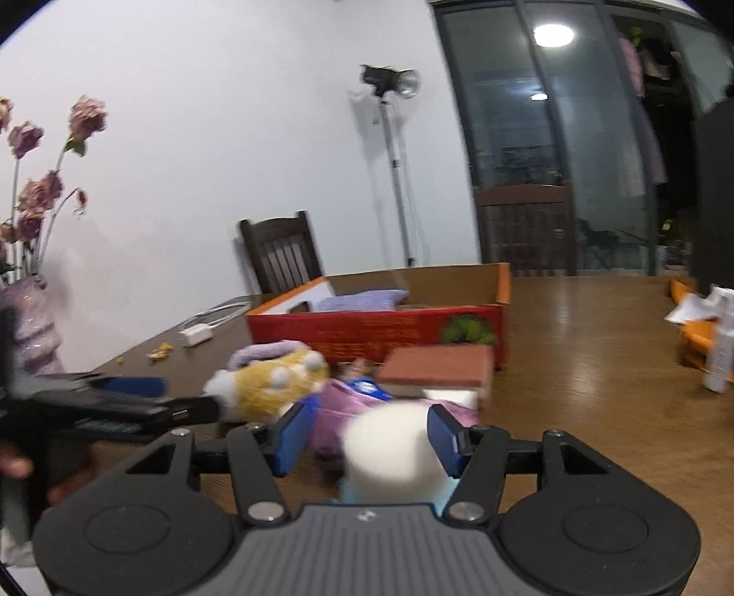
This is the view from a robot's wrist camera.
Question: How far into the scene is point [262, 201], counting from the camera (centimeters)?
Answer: about 111.7 cm

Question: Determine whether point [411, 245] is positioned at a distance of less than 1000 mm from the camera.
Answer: no

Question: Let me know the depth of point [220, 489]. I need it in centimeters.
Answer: about 22.6 cm

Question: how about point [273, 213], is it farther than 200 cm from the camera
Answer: no

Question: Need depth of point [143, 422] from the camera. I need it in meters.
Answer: about 0.152 m

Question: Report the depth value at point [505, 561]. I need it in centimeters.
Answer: about 4.2 cm

